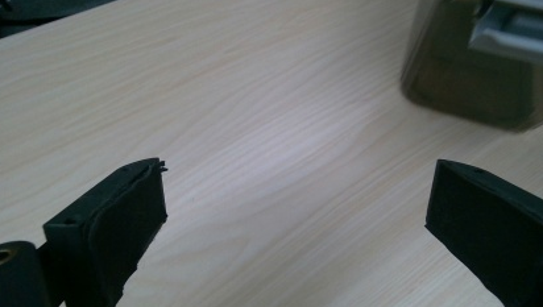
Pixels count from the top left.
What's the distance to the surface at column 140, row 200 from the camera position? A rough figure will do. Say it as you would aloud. seventy-seven millimetres
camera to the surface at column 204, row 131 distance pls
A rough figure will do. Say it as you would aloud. two hundred seventy millimetres
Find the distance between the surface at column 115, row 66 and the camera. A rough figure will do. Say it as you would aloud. three hundred sixteen millimetres
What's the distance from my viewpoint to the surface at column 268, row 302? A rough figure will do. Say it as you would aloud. one hundred ninety-nine millimetres
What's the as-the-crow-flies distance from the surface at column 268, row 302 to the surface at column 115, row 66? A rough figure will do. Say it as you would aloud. two hundred eighty-nine millimetres
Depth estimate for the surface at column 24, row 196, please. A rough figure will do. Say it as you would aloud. two hundred forty millimetres
